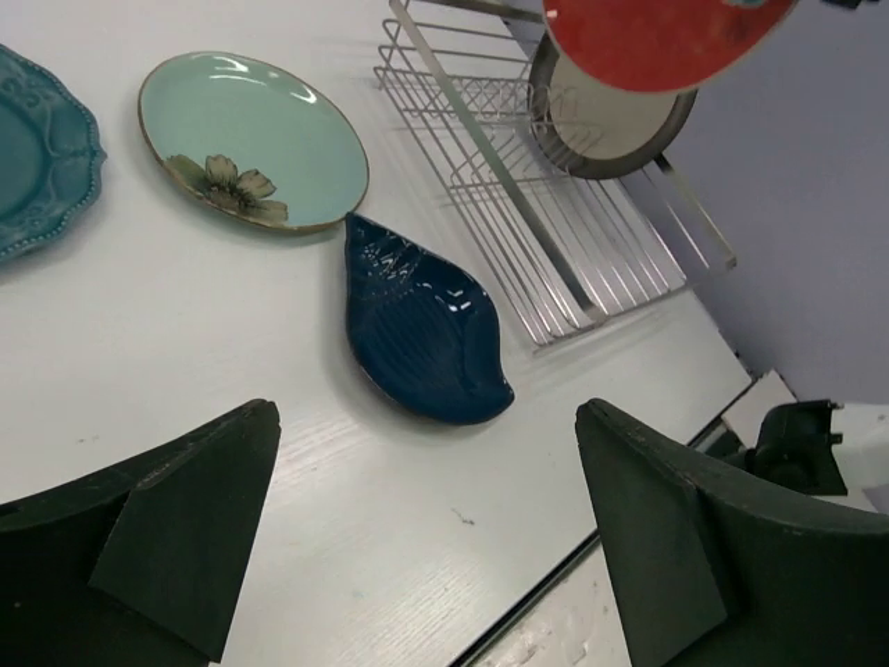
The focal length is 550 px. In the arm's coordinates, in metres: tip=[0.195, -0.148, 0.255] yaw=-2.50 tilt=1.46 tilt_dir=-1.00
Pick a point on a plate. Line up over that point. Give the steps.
Plate: at (242, 132)
Spot straight below the gripper: (243, 554)
Gap right in the image ≈ -0.068 m
Gap up in the image ≈ 0.348 m
Image right, in the arm's axes = (cos(yaw), sin(yaw)) = (cos(-2.50), sin(-2.50)) = (-0.801, -0.598)
Image up, in the arm's axes = (-sin(yaw), cos(yaw)) = (0.598, -0.801)
Move = gap right × image right + gap up × image up = -0.068 × (-0.801, -0.598) + 0.348 × (0.598, -0.801) = (0.263, -0.238) m
Goal = tip + move = (0.195, -0.148) + (0.263, -0.238) = (0.458, -0.386) m
Distance to move = √(0.263² + (-0.238)²) = 0.355 m
Already lined up (within 0.02 m)? 0.355 ≥ 0.02, so no
